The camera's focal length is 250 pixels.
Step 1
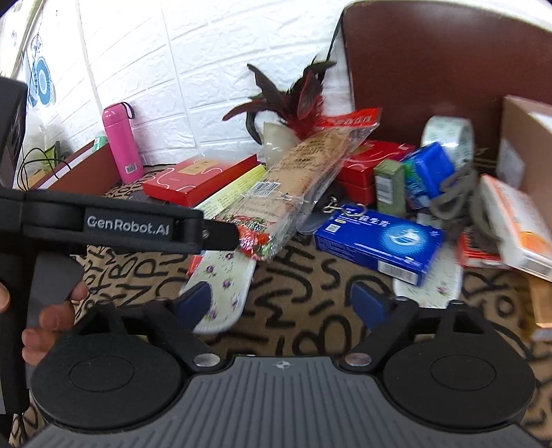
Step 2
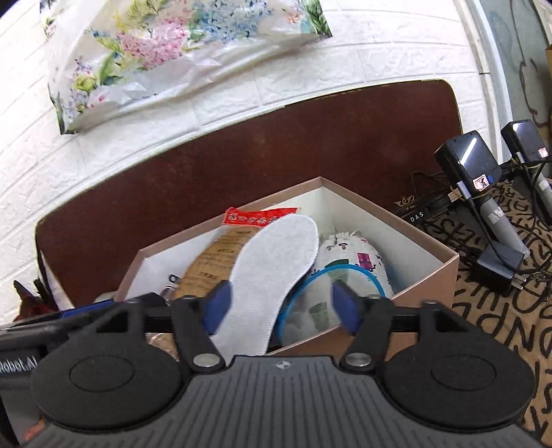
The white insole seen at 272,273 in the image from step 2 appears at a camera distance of 9.3 inches.
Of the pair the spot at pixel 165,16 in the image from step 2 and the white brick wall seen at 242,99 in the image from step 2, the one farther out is the white brick wall seen at 242,99 in the image from step 2.
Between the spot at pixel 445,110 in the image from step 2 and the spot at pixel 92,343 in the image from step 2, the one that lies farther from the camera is the spot at pixel 445,110 in the image from step 2.
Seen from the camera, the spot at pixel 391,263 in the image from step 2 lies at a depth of 8.9 inches.
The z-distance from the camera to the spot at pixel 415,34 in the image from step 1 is 9.1 inches.
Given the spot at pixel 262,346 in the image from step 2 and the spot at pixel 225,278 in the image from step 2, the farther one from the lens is the spot at pixel 225,278 in the image from step 2.
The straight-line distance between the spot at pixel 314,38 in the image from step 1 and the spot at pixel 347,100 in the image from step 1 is 4.2 inches.
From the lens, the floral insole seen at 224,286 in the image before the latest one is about 7.8 inches away.
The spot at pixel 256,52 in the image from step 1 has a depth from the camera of 13.5 inches.
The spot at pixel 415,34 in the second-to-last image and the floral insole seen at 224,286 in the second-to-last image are 14.4 inches apart.
